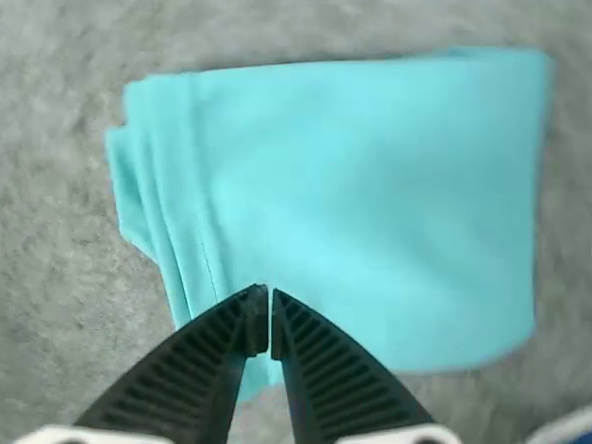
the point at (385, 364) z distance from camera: 23.6 centimetres
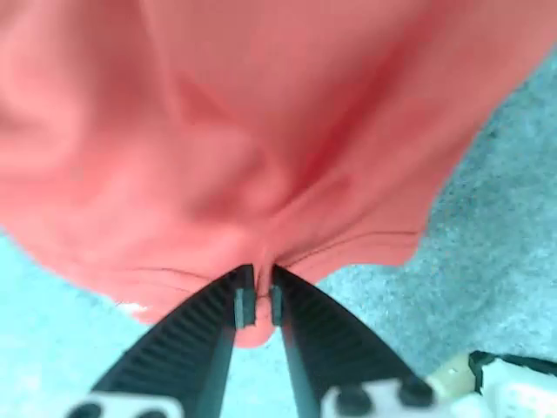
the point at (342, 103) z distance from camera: 14.2 centimetres
